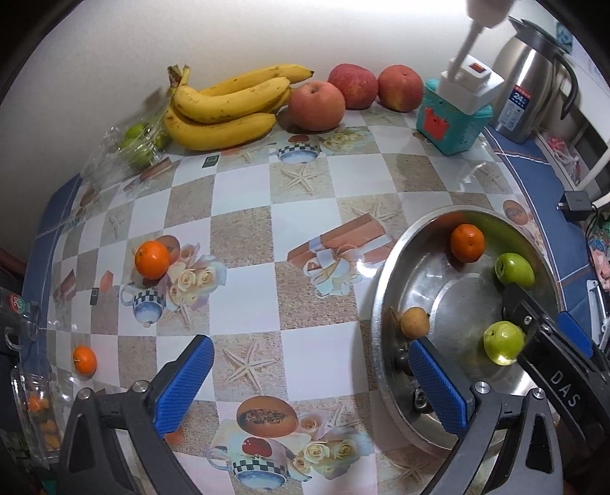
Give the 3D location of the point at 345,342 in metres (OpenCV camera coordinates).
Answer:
(0.030, 0.061, 0.185)

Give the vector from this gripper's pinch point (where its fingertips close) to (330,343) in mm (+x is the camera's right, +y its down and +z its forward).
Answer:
(18, 27, 55)

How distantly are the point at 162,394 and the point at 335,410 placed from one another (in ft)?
0.48

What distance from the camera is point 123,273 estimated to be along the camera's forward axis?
8.67 inches

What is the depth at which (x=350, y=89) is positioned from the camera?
0.25 metres

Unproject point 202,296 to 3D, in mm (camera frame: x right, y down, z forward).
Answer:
(-101, 27, 205)

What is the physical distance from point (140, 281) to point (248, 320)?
0.14 m

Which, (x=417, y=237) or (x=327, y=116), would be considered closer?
(x=417, y=237)

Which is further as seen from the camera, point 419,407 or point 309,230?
point 309,230

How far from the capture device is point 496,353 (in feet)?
0.47

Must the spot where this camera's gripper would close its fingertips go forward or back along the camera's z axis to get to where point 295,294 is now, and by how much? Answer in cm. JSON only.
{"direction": "forward", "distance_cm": 7.0}

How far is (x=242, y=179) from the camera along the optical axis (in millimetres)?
244

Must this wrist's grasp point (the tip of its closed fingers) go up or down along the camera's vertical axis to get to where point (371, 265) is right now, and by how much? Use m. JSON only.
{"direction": "up", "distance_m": 0.037}

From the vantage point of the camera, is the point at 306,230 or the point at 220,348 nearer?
the point at 220,348

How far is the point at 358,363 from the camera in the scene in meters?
0.18

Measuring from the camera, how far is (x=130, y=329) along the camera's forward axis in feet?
0.65

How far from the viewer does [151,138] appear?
9.52 inches

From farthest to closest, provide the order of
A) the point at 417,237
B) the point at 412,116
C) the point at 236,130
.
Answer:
the point at 412,116
the point at 236,130
the point at 417,237

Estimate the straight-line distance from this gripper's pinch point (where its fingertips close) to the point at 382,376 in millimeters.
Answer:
66

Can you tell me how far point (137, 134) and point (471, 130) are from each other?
51.6 centimetres

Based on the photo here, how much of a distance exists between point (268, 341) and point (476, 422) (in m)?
0.17

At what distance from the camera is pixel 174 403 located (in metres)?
0.07

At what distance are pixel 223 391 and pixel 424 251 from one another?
219mm

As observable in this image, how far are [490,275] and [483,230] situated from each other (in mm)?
48

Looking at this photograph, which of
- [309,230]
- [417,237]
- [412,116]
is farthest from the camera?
[412,116]

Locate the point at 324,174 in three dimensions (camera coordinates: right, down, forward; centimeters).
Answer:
(1.7, -10.2, 24.0)

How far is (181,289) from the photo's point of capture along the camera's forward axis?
20.8cm
